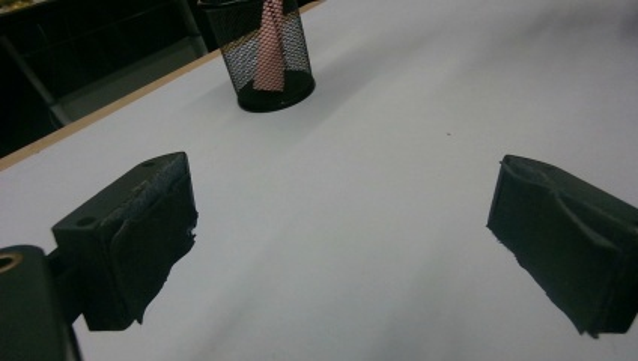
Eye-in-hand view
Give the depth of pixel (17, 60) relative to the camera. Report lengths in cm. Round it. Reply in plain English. The estimated depth of pixel (17, 60) from the camera is 123 centimeters.
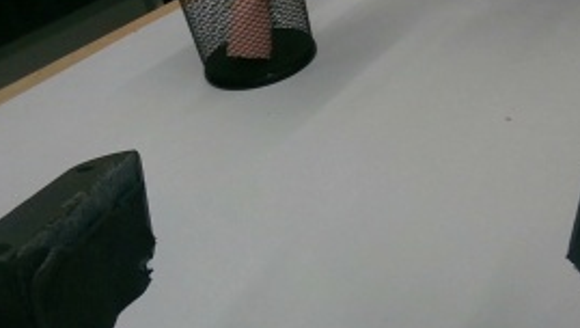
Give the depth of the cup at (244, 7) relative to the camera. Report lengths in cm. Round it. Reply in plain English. The estimated depth of the cup at (244, 7) from the camera is 29 centimeters.
